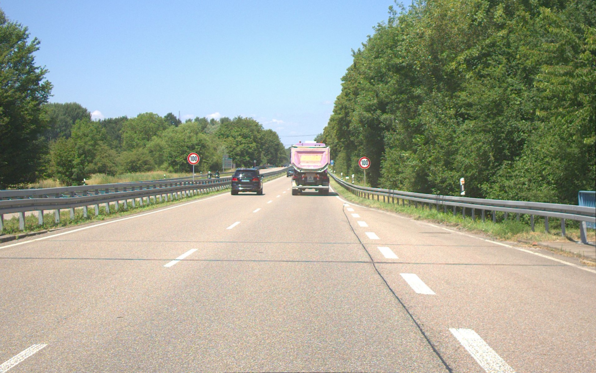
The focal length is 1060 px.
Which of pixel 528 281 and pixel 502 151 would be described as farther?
pixel 502 151

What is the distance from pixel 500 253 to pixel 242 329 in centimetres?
1195

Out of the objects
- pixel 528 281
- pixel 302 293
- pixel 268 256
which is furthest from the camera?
pixel 268 256

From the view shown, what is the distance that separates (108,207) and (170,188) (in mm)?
15984

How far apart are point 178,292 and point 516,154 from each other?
22.2 meters

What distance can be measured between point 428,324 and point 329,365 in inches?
109

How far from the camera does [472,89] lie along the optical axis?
136ft

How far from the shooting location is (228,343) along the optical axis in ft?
31.3

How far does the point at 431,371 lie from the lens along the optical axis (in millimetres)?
8370

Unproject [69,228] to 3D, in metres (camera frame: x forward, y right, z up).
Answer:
(28.12, -5.98, -1.21)

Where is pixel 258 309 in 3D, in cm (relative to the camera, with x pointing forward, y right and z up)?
(1215, -43, -143)

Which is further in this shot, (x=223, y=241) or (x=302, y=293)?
(x=223, y=241)

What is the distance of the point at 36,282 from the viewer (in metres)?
14.6

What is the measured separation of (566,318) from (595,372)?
331cm

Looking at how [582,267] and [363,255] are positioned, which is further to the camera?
[363,255]

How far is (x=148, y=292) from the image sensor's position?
1377 cm

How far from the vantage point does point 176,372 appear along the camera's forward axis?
8322 millimetres

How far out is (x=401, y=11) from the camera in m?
44.7

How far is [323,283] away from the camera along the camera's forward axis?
15137mm

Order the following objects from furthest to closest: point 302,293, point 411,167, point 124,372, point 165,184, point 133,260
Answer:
point 411,167, point 165,184, point 133,260, point 302,293, point 124,372

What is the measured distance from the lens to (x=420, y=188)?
166ft

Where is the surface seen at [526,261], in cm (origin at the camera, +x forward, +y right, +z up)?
(1970, 426, -145)

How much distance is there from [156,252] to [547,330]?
10747mm
